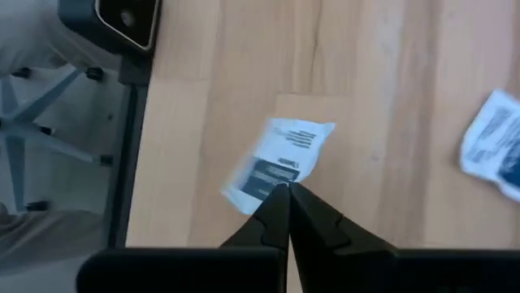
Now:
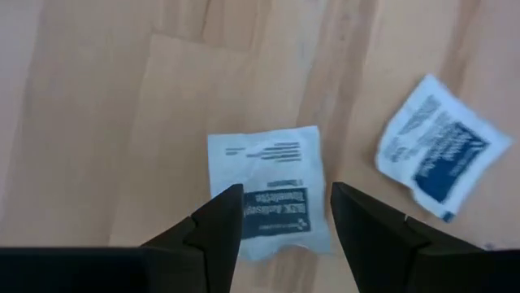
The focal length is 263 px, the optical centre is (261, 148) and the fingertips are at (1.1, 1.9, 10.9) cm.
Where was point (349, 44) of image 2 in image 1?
[421, 78]
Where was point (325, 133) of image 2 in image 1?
[412, 149]
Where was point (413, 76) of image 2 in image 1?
[481, 93]
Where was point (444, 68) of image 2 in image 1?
[509, 82]
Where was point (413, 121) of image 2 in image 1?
[489, 129]
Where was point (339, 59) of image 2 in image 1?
[414, 91]
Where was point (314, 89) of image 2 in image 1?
[397, 117]
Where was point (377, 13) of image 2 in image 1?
[440, 51]
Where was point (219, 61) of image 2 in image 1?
[324, 106]
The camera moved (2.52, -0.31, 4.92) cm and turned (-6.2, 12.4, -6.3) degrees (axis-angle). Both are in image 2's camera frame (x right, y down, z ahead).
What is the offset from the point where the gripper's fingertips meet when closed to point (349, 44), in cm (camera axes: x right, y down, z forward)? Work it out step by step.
Same point in image 1: (421, 78)
Lens distortion: small
Without the rotation = (421, 78) rotated by (6.2, -12.4, 6.3) degrees = (362, 69)
Shift in y = 69 - 44 = 25 px
Pixels from centre = 69 - 148 = -79 px
Depth = (focal length · move down - pixels from centre · move ahead) / shift = (263 · (-0.31) - (-79) · 4.92) / 25 = (-81.53 - (-388.68)) / 25 = 307.15 / 25 = 12.3 cm
Right of the camera = (x - centre x) · depth / focal length = (349 - 261) · 12.3 / 263 = 4.1 cm
Down from the camera = (y - centre y) · depth / focal length = (44 - 148) · 12.3 / 263 = -4.9 cm
Offset = (right, down, depth) - fingertips = (4.1, -4.9, 12.3) - (1.1, 1.9, 10.9) = (3.0, -6.8, 1.4) cm
Is that point where the fingertips would close? no
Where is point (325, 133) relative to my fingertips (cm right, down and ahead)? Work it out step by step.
Same point in image 1: (412, 149)
Lens distortion: small, but the parallax is too slight for a reliable depth
Estimated depth ≈ 11.6 cm
Right of the camera = (x - centre x) · depth / focal length = (325 - 261) · 11.6 / 263 = 2.8 cm
Down from the camera = (y - centre y) · depth / focal length = (133 - 148) · 11.6 / 263 = -0.7 cm
Offset = (right, down, depth) - fingertips = (2.8, -0.7, 11.6) - (1.1, 1.9, 10.9) = (1.7, -2.6, 0.7) cm
Is that point where the fingertips would close? no
